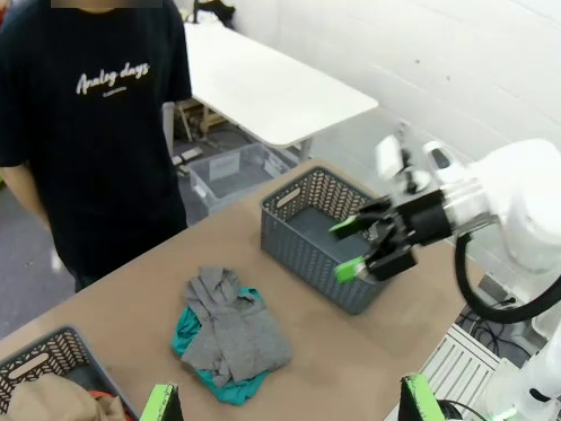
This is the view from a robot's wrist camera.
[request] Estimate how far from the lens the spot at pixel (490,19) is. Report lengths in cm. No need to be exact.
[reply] 148 centimetres
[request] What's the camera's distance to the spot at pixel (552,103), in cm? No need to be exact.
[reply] 144 centimetres
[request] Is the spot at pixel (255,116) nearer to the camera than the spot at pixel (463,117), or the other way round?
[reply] The spot at pixel (255,116)
